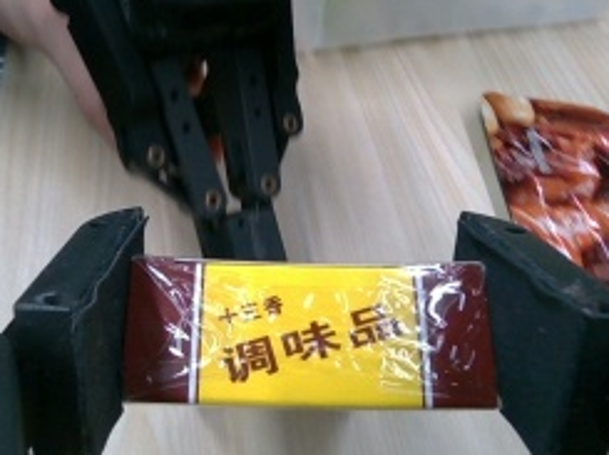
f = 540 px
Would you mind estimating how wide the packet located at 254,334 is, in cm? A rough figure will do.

About 2 centimetres.

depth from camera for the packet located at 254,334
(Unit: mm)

About 84 millimetres.

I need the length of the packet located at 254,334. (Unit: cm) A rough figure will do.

About 6 centimetres.

